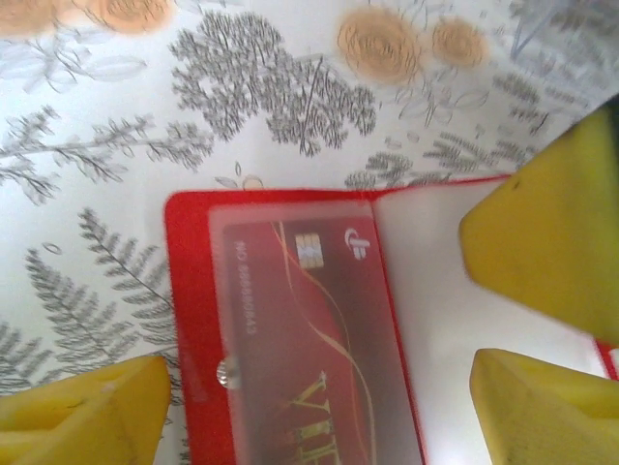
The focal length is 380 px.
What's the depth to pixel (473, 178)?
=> 16.1 centimetres.
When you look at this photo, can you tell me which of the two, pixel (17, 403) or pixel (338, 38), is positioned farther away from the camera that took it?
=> Pixel (338, 38).
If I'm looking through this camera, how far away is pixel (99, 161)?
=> 13.0 centimetres.
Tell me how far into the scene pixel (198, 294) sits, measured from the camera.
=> 11.2 centimetres.
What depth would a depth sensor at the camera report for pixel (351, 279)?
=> 12.6 centimetres.
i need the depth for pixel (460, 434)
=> 12.5 centimetres.
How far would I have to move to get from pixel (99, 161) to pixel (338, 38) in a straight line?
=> 11.2 centimetres.
